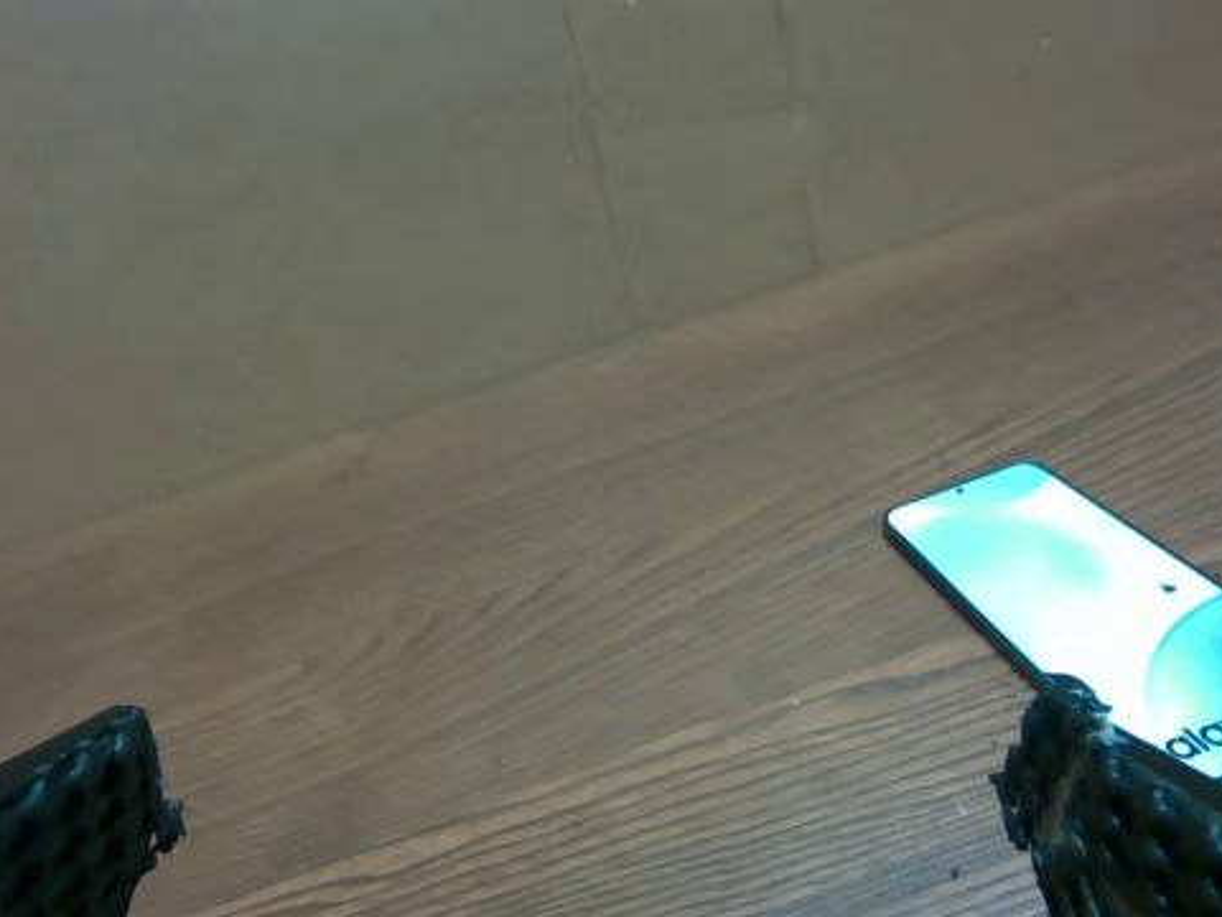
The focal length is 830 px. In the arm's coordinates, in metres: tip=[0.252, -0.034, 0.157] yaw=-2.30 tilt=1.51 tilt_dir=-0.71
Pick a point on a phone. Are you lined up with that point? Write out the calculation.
Phone: at (1085, 599)
Going straight down, the gripper lands: below the picture
Error right in the picture ≈ 0.153 m
Error up in the picture ≈ 0.165 m
Picture right, in the arm's axes = (cos(yaw), sin(yaw)) = (cos(-2.30), sin(-2.30)) = (-0.666, -0.746)
Picture up, in the arm's axes = (-sin(yaw), cos(yaw)) = (0.746, -0.666)
Move = error right * picture right + error up * picture up = 0.153 * (-0.666, -0.746) + 0.165 * (0.746, -0.666) = (0.021, -0.224) m
New position = tip + move = (0.252, -0.034) + (0.021, -0.224) = (0.273, -0.258) m
Distance to move = sqrt(0.021^2 + (-0.224)^2) = 0.225 m
Lined up (within 0.02 m)? 0.225 >= 0.02, so no
